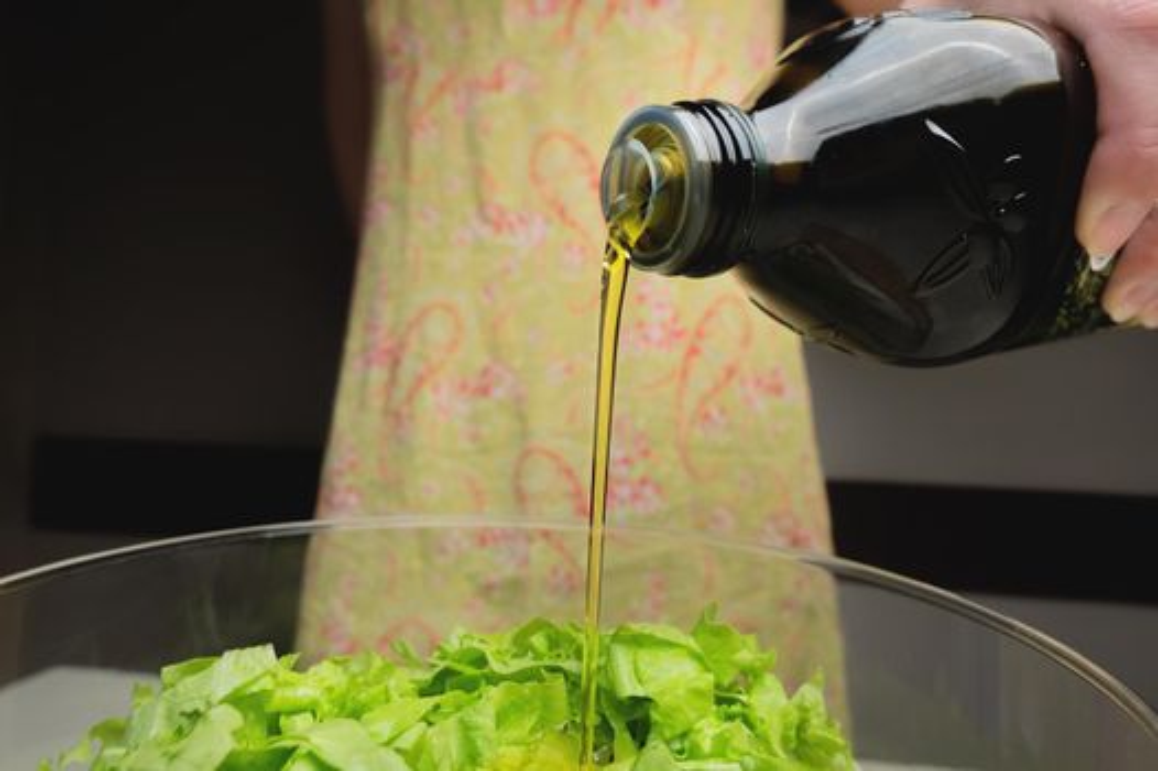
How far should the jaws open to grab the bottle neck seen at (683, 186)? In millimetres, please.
Approximately 32 millimetres.

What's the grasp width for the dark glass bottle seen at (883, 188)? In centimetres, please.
Just about 6.7 centimetres.

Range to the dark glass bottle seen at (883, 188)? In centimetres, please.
Looks like 34.9 centimetres.

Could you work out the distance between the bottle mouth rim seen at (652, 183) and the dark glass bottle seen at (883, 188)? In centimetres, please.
I'd say 4.9 centimetres.

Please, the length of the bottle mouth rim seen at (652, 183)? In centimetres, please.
Around 3.1 centimetres long.

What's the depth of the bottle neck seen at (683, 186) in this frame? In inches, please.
It's about 12.9 inches away.

